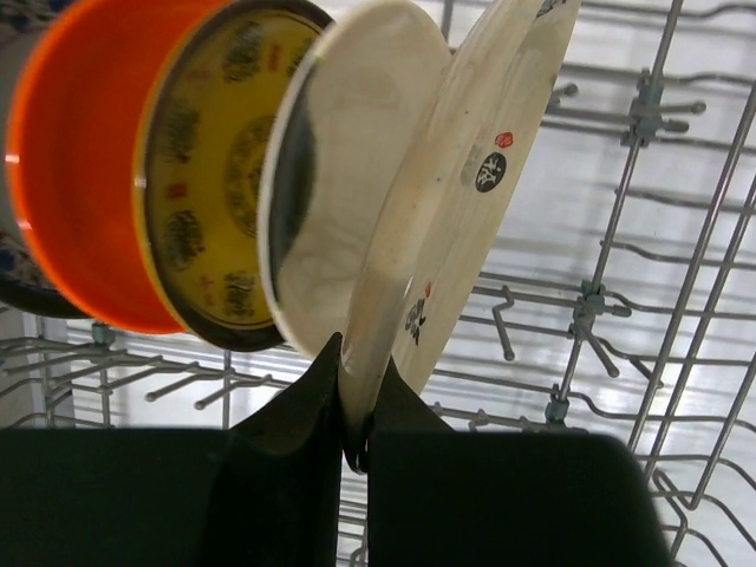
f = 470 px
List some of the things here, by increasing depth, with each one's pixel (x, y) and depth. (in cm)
1. orange bowl: [79, 99]; 16.2 cm
2. yellow patterned bowl: [207, 122]; 17.3 cm
3. white plate: [347, 117]; 17.9 cm
4. gray metal dish rack: [679, 456]; 32.8 cm

